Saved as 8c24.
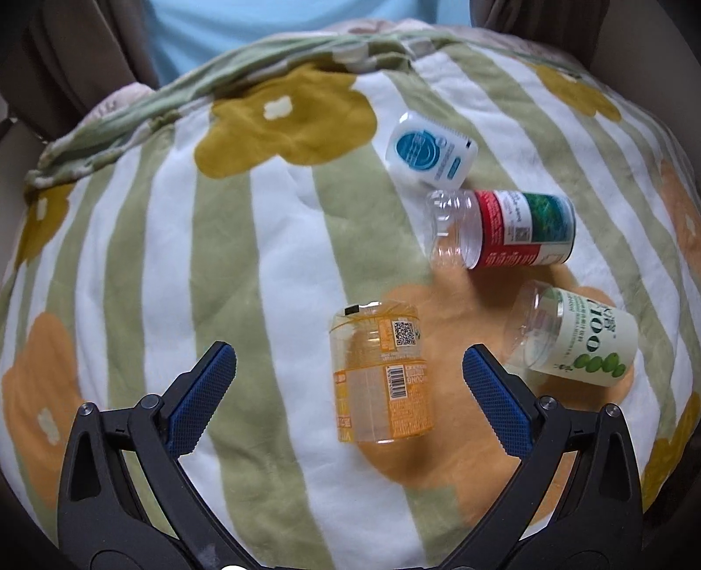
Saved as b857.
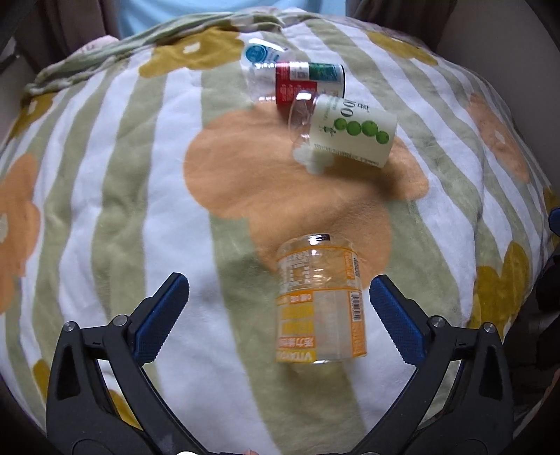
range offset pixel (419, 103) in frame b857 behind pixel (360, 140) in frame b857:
12.4 centimeters
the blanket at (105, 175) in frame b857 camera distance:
20.4 centimeters
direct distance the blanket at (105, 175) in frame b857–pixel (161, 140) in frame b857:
8.8 centimeters
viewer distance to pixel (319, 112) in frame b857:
18.8 centimeters
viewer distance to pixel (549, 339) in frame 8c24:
13.1 centimeters
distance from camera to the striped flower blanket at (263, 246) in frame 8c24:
22.7 centimeters
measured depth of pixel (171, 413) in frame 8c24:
6.2 centimeters
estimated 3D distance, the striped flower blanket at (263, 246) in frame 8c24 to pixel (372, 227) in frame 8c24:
9.6 centimeters
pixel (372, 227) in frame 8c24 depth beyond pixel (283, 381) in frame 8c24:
4.8 centimeters
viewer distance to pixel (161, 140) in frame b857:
23.1 centimeters
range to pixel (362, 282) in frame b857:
17.0 centimeters
